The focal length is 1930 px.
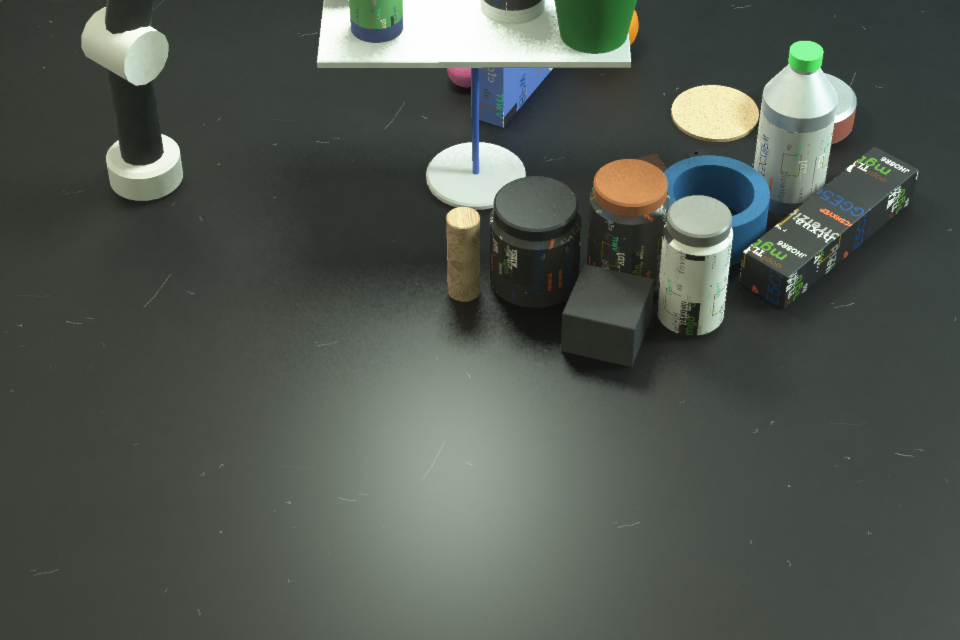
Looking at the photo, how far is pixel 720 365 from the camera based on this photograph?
1.697 m

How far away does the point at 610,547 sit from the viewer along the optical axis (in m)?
1.552

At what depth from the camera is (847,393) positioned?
5.487ft

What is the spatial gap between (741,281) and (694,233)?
147 mm

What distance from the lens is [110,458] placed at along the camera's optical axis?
1.623 metres

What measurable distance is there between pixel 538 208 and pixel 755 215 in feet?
0.691

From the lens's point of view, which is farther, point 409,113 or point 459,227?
point 409,113

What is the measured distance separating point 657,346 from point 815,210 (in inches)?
8.21

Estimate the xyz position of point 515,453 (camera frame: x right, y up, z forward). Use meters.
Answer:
(0.030, -0.112, 1.624)

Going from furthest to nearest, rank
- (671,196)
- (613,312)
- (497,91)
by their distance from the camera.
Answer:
(497,91)
(671,196)
(613,312)

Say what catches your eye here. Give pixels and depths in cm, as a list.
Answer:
- jar (694, 265): 165.7 cm
- coaster (715, 113): 194.6 cm

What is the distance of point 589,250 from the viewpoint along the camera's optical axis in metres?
1.734

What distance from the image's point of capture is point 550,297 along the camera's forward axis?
5.697ft

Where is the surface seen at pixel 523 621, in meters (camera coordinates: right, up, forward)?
(0.034, -0.234, 1.499)

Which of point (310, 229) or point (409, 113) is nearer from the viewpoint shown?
point (310, 229)

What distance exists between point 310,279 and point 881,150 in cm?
55.7

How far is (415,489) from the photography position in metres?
1.596

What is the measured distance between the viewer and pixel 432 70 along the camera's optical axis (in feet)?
6.581
